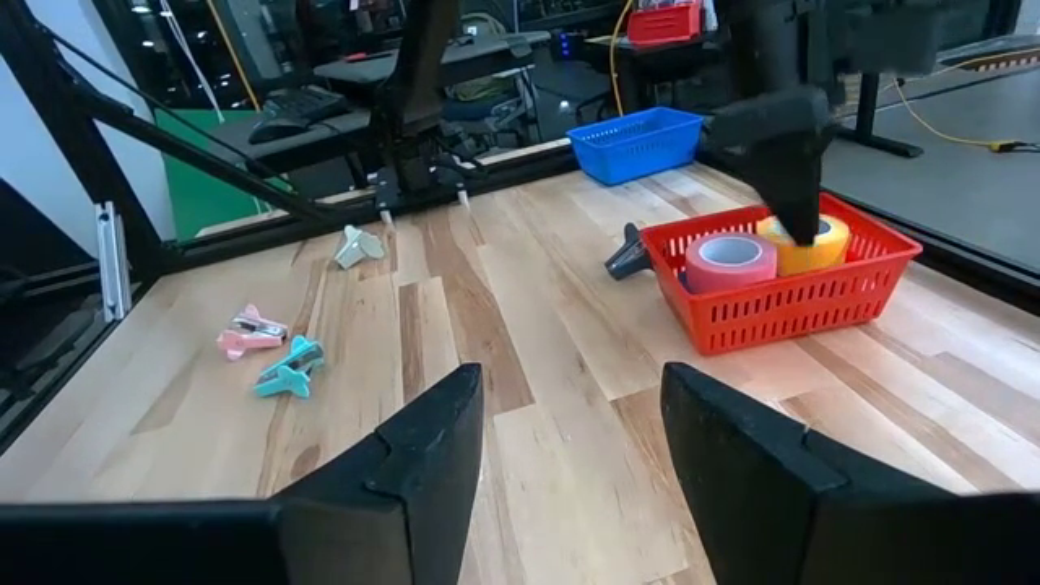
(1) Which direction in the image, down or up, should the blue basket at x=637, y=145 be moved toward the pink tape roll at x=732, y=259?
Solution: down
(2) Toward which side of the frame must the blue basket at x=637, y=145 be moved to get to the yellow tape roll at x=818, y=257? Say left or right.
Solution: right
(3) camera frame: the location of the pink tape roll at x=732, y=259 relative to the yellow tape roll at x=818, y=257, as left/right, up/down, forward/back distances? (in centimetres) No need to be exact.
Solution: left 5, down 0, forward 1
(4) How must the blue basket at x=637, y=145 translate in the camera frame (left/right, up/down, forward/back) to arrive where the red basket at x=785, y=307 is? (in centimetres) No need to be exact.
Solution: right 3, down 19, back 32
(5) Is the pink tape roll at x=732, y=259 more than 3 cm wide from edge to edge?
Solution: yes
